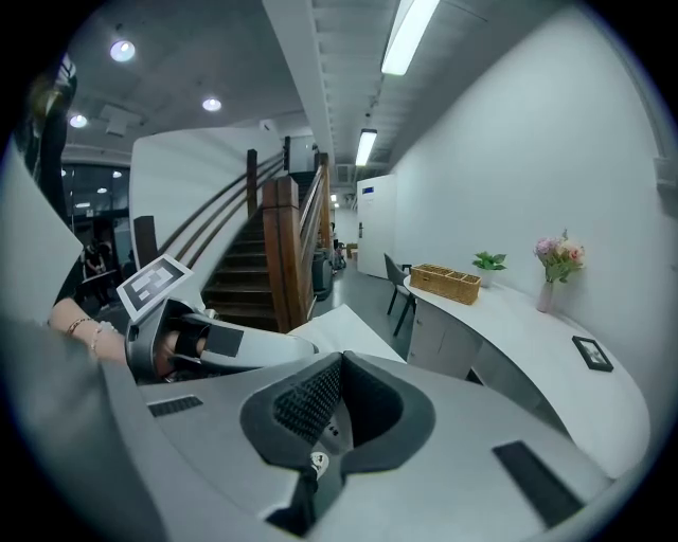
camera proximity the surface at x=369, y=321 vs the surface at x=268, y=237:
the surface at x=268, y=237
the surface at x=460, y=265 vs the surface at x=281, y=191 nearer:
the surface at x=281, y=191
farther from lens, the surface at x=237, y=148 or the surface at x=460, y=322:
the surface at x=237, y=148
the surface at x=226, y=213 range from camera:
85.6 inches
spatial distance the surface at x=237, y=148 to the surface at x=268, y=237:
112.3 inches
